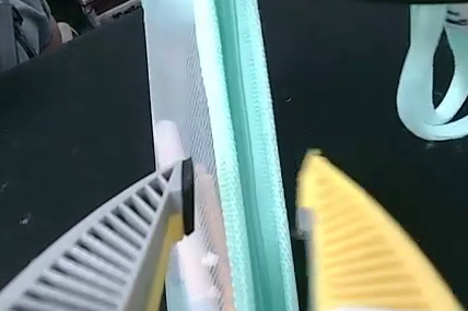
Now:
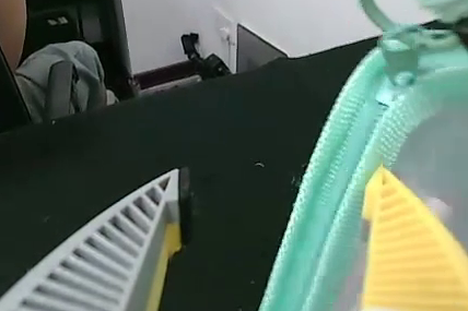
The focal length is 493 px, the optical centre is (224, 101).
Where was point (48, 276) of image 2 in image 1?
on the gripper
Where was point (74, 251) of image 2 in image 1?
on the gripper
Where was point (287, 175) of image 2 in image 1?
hidden
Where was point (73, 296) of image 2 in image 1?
on the gripper
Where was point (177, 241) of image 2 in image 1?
on the gripper
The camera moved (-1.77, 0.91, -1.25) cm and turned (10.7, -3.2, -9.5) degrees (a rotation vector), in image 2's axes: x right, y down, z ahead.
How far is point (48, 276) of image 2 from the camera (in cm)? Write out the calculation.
Same point in image 1: it moves with the camera, so can't triangulate
Depth by eye: about 9.3 cm
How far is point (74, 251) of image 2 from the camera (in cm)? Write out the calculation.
Same point in image 1: it moves with the camera, so can't triangulate
Depth by eye: about 10.0 cm
